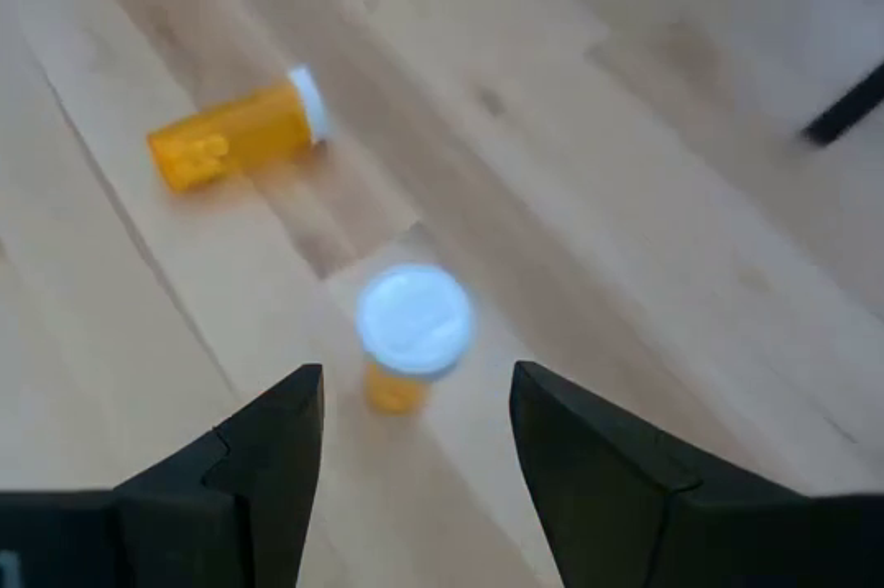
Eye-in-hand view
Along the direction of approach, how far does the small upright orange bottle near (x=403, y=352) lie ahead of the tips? About 0.7 cm.
